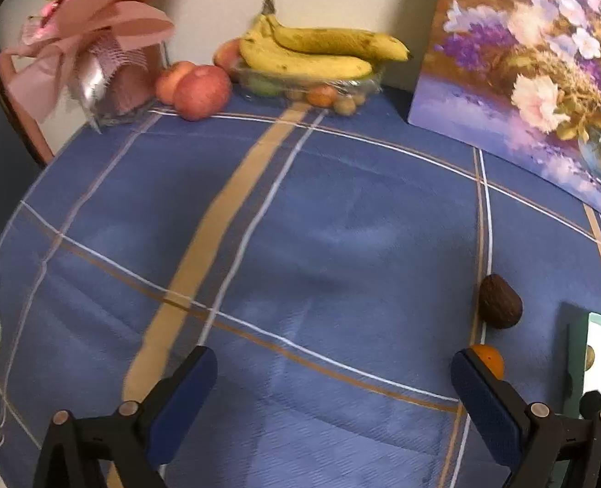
camera to pixel x=504, y=393 longer than camera to the dark avocado @ x=500, y=301? Answer yes or no.
no
camera to pixel x=139, y=229 longer than camera to pixel x=377, y=324? Answer yes or no.
yes
camera to pixel x=479, y=315 longer than camera to pixel x=379, y=157? Answer yes or no.
no
Measure pixel x=379, y=157 to the dark avocado @ x=500, y=301, straight line. (Unit: centimeters)
18.1
